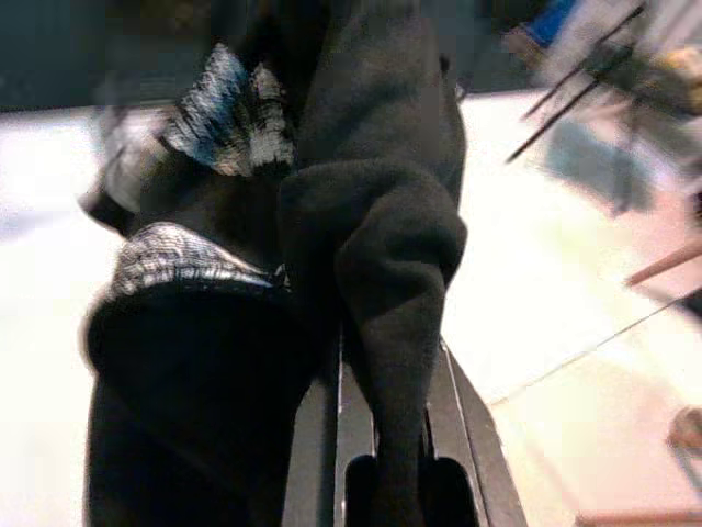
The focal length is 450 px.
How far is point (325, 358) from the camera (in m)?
0.075
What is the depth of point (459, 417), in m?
0.069
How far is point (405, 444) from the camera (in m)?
0.068
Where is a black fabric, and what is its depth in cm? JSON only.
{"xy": [374, 233], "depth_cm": 7.7}
